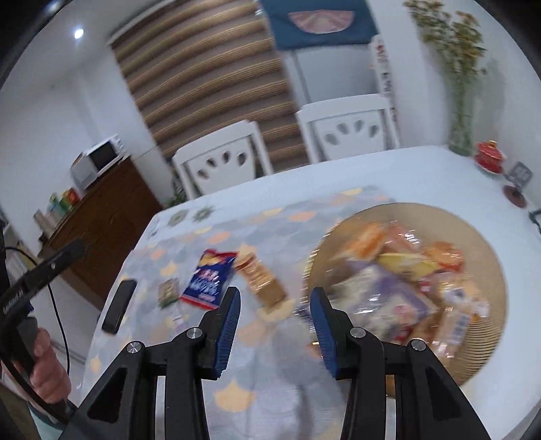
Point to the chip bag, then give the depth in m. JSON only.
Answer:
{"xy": [210, 278], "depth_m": 0.332}

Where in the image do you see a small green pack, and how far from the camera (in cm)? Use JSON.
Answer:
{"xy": [169, 289], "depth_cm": 35.6}

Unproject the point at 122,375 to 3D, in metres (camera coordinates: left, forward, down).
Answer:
(0.052, 0.047, 0.049)

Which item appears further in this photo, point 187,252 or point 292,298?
point 187,252

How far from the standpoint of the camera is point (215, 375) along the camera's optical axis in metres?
0.061

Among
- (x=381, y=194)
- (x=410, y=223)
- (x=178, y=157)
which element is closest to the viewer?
(x=410, y=223)

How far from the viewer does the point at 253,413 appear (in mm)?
181

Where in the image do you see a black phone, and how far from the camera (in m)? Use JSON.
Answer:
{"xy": [118, 305], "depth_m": 0.382}

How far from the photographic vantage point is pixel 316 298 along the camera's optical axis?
10.5 centimetres

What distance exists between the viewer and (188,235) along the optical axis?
0.486m

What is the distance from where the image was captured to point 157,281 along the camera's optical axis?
40.1 cm

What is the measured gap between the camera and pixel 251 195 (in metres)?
0.536

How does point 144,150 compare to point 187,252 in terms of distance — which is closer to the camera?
point 187,252

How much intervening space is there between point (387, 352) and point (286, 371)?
7.53 inches

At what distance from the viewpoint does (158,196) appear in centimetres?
176.2

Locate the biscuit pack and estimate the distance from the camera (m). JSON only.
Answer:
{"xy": [260, 274], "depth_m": 0.271}

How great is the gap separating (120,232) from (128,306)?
43.00 inches

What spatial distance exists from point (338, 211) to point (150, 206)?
1.682 metres

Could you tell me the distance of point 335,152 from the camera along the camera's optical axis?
63.9 centimetres

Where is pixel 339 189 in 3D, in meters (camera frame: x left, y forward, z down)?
(-0.148, 0.421, -0.102)

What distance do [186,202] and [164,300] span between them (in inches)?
15.47
